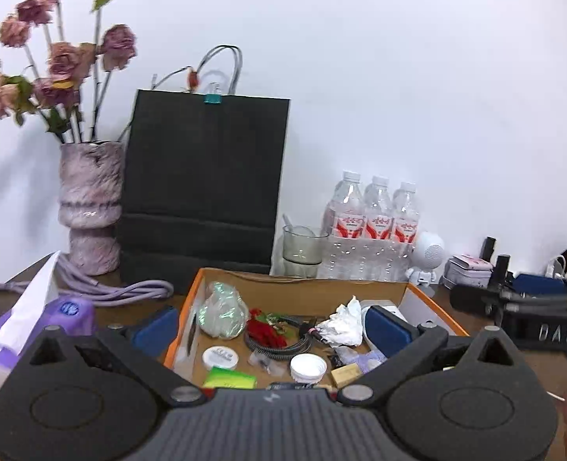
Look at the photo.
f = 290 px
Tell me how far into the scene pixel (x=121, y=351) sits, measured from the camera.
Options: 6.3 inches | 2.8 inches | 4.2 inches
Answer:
2.8 inches
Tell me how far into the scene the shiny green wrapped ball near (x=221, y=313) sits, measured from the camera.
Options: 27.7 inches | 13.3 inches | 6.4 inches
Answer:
13.3 inches
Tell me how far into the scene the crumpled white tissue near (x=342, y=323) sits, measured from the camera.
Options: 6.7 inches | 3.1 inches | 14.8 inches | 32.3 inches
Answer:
14.8 inches
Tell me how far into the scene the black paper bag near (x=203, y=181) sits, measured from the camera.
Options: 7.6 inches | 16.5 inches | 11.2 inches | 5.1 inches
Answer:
16.5 inches
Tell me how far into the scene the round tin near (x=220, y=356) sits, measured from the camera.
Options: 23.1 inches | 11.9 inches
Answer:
11.9 inches
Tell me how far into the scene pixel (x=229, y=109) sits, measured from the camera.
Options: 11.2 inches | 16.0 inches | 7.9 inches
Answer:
16.0 inches
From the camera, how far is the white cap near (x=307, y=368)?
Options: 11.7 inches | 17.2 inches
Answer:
11.7 inches
